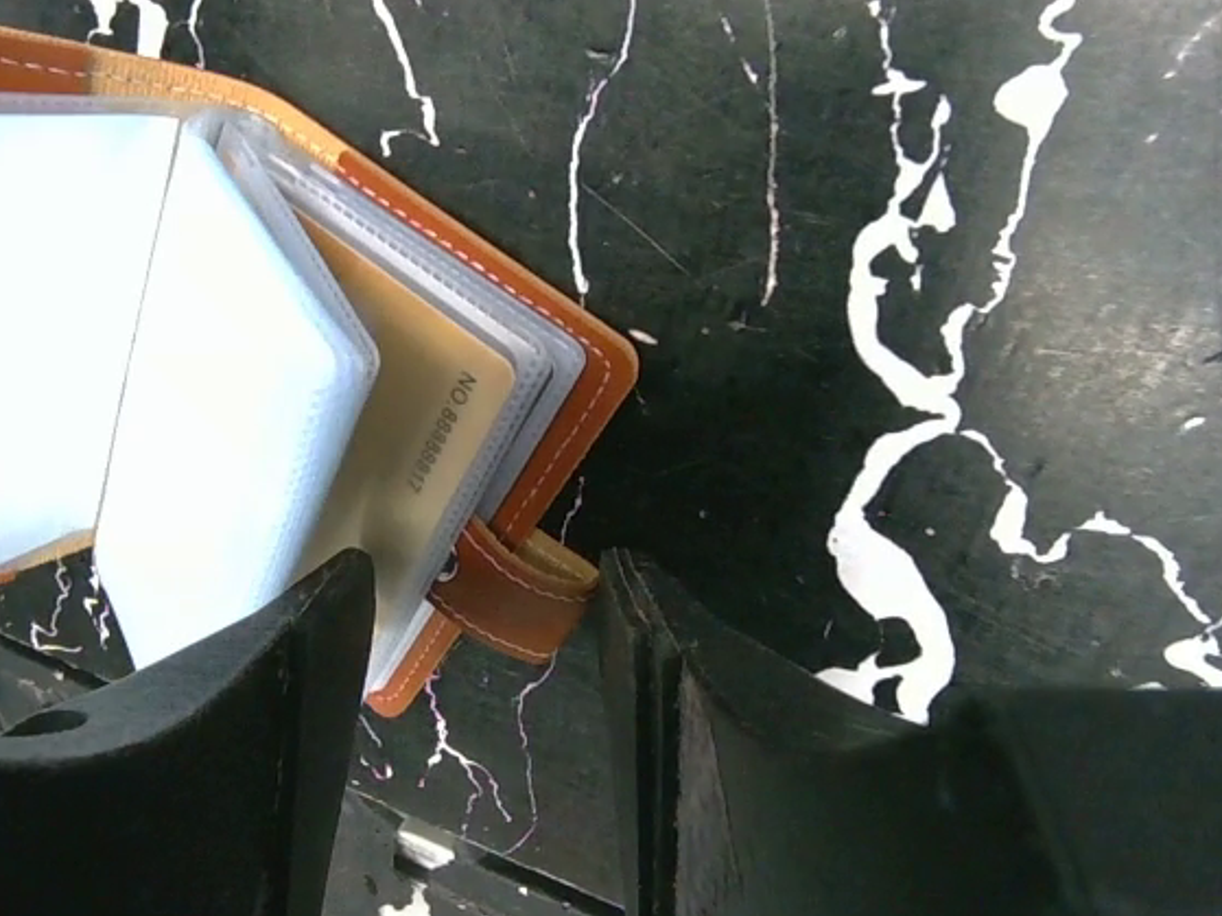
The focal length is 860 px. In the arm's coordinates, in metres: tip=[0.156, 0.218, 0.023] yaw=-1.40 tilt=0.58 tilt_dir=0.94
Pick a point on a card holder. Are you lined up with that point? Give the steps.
Card holder: pixel (512, 589)
Going straight down, the gripper lands at: (483, 564)
Gap right in the image ~ 0.007 m
Gap up in the image ~ -0.001 m
Image right, in the arm's axes = (cos(yaw), sin(yaw)) = (cos(-1.40), sin(-1.40)) = (0.170, -0.985)
Image up, in the arm's axes = (-sin(yaw), cos(yaw)) = (0.985, 0.170)
Move = gap right * image right + gap up * image up = 0.007 * (0.170, -0.985) + (-0.001) * (0.985, 0.170) = (0.000, -0.007) m
Target = tip + move = (0.156, 0.218) + (0.000, -0.007) = (0.156, 0.211) m
Length of the move = sqrt(0.000**2 + (-0.007)**2) = 0.007 m
Lined up (within 0.02 m)? 0.007 < 0.02, so yes
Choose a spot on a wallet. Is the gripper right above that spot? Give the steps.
Wallet: pixel (298, 370)
Going straight down, the gripper lands at: (483, 564)
Gap right in the image ~ -0.019 m
Gap up in the image ~ 0.040 m
Image right, in the arm's axes = (cos(yaw), sin(yaw)) = (cos(-1.40), sin(-1.40)) = (0.170, -0.985)
Image up, in the arm's axes = (-sin(yaw), cos(yaw)) = (0.985, 0.170)
Move = gap right * image right + gap up * image up = -0.019 * (0.170, -0.985) + 0.040 * (0.985, 0.170) = (0.036, 0.026) m
Target = tip + move = (0.156, 0.218) + (0.036, 0.026) = (0.192, 0.244) m
Length of the move = sqrt(0.036**2 + 0.026**2) = 0.044 m
Lined up (within 0.02 m)? 0.044 >= 0.02, so no
